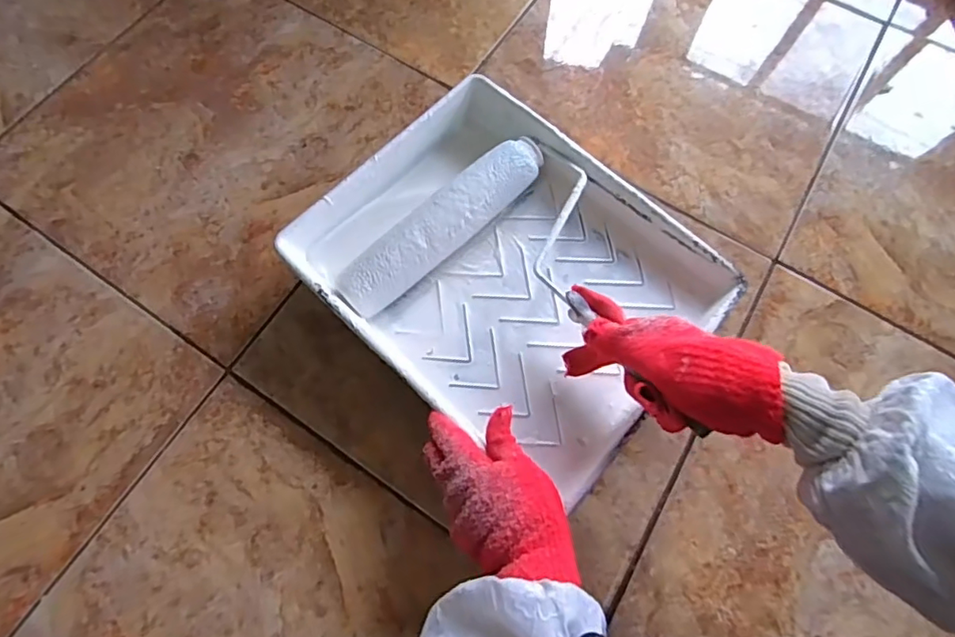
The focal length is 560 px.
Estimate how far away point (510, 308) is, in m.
0.514
